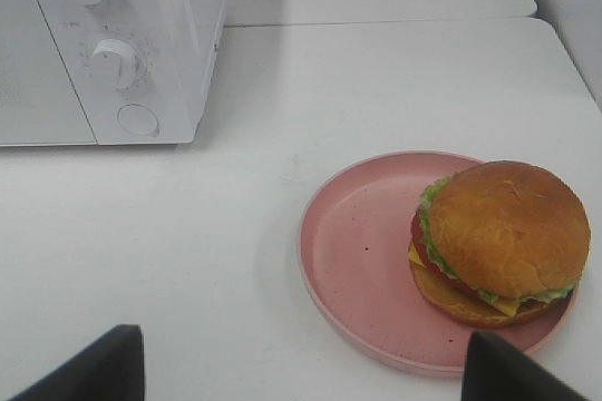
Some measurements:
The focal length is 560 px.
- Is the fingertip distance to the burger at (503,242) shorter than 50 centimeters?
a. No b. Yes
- b
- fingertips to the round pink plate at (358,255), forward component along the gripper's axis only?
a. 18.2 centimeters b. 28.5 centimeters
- b
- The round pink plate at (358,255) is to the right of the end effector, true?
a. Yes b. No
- a
